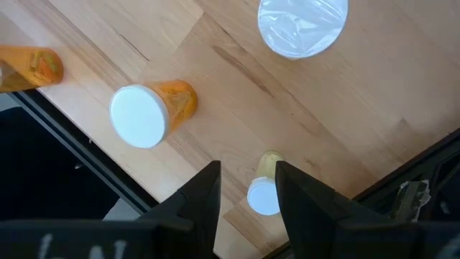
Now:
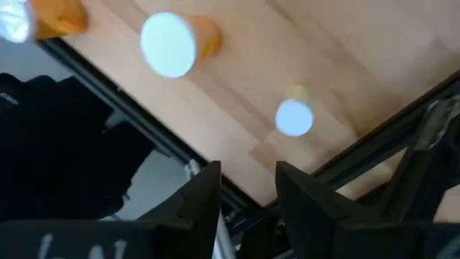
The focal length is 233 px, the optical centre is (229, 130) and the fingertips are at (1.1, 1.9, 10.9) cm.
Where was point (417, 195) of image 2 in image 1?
out of view
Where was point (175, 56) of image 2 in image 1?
[144, 129]
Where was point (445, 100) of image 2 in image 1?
[415, 182]
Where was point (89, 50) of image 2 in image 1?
[62, 101]
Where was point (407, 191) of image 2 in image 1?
out of view
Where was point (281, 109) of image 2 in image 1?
[252, 187]
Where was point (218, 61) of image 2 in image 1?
[194, 122]
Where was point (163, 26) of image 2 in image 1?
[133, 99]
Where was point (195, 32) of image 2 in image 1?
[167, 106]
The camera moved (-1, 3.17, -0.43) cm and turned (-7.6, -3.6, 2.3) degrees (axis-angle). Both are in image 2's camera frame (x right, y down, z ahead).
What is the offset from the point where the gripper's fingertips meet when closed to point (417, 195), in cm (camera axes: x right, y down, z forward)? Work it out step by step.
Same point in image 1: out of view, so can't triangulate
Depth by eye ≈ 13.6 cm
Right of the camera = (x − centre x) × depth / focal length = (417 − 229) × 13.6 / 233 = 11.0 cm
Down from the camera = (y − centre y) × depth / focal length = (195 − 130) × 13.6 / 233 = 3.8 cm
Offset = (right, down, depth) − fingertips = (11.0, 3.8, 13.6) − (1.1, 1.9, 10.9) = (9.9, 1.9, 2.7) cm
Is that point where the fingertips would close? no
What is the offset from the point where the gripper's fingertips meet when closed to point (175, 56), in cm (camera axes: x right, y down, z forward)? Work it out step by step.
Same point in image 1: (144, 129)
Lens distortion: small
Corrected for the turn = (144, 129) rotated by (7.6, 3.6, -2.3) degrees = (159, 101)
Shift in y = 101 − 56 = 45 px
Pixels from centre = 101 − 130 = -29 px
Depth = (focal length × move down − pixels from centre × move ahead) / shift = (233 × 3.17 − (-29) × (-0.43)) / 45 = (738.61 − 12.47) / 45 = 726.14 / 45 = 16.1 cm
Right of the camera = (x − centre x) × depth / focal length = (175 − 229) × 16.1 / 233 = -3.7 cm
Down from the camera = (y − centre y) × depth / focal length = (56 − 130) × 16.1 / 233 = -5.1 cm
Offset = (right, down, depth) − fingertips = (-3.7, -5.1, 16.1) − (1.1, 1.9, 10.9) = (-4.8, -7.0, 5.2) cm
Is that point where the fingertips would close? no
